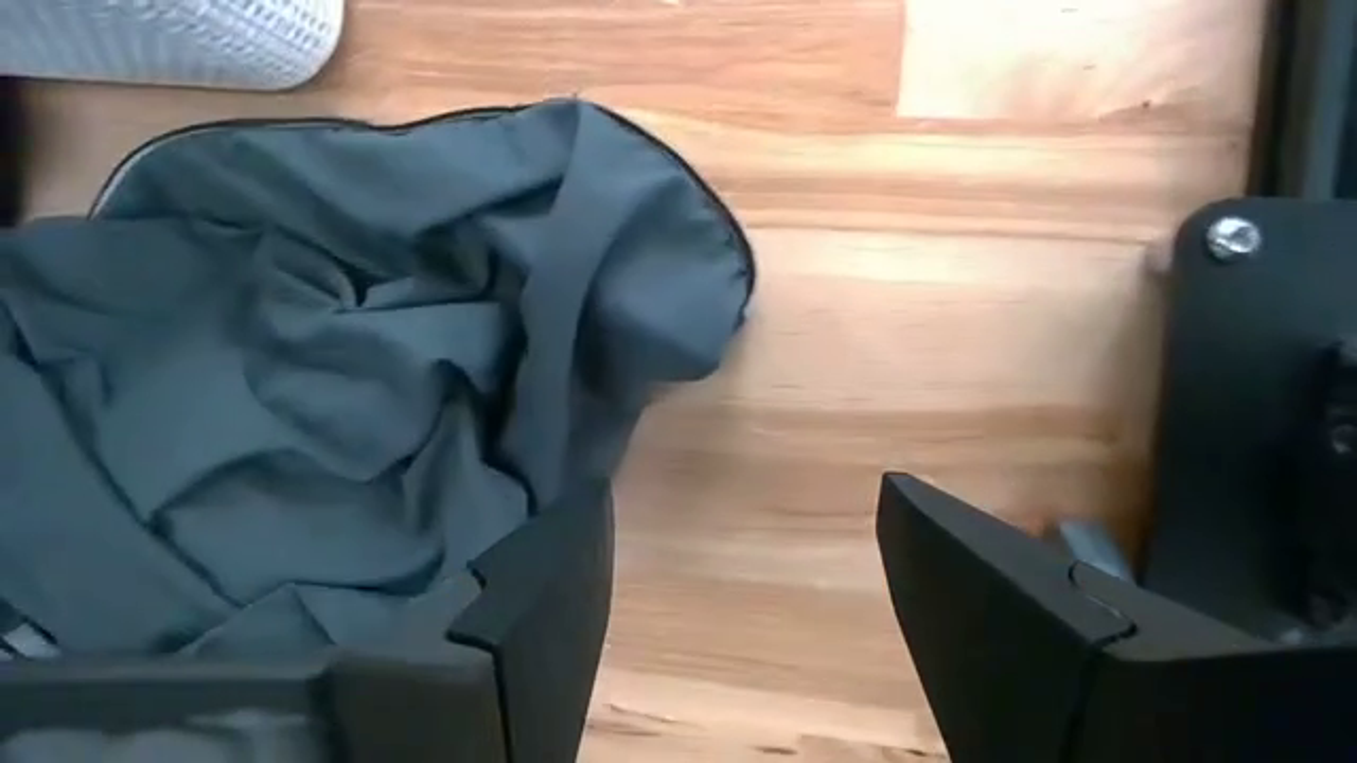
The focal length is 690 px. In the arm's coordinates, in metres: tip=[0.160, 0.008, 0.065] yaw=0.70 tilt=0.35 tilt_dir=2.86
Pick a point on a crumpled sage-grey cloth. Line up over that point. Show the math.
Crumpled sage-grey cloth: at (319, 382)
Spot straight below the gripper: (789, 431)
Gap right in the picture ≈ -0.116 m
Gap up in the picture ≈ 0.014 m
Picture right, in the arm's axes = (cos(yaw), sin(yaw)) = (cos(0.70), sin(0.70)) = (0.765, 0.644)
Picture up, in the arm's axes = (-sin(yaw), cos(yaw)) = (-0.644, 0.765)
Move = gap right · picture right + gap up · picture up = -0.116 · (0.765, 0.644) + 0.014 · (-0.644, 0.765) = (-0.098, -0.064) m
Goal = tip + move = (0.160, 0.008) + (-0.098, -0.064) = (0.062, -0.056) m
Length of the move = √((-0.098)² + (-0.064)²) = 0.117 m
Already lined up (within 0.02 m)? 0.117 ≥ 0.02, so no
